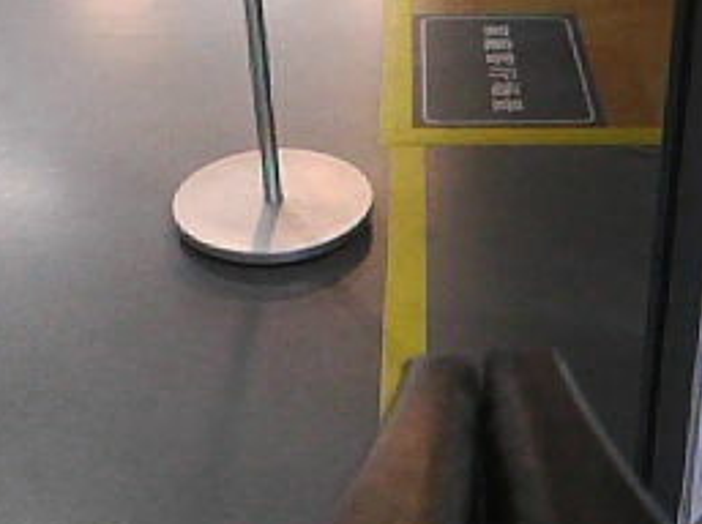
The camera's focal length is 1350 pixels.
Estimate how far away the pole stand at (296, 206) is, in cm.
183.0
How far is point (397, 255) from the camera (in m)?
1.788
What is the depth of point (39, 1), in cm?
256.9
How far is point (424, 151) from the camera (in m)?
2.044
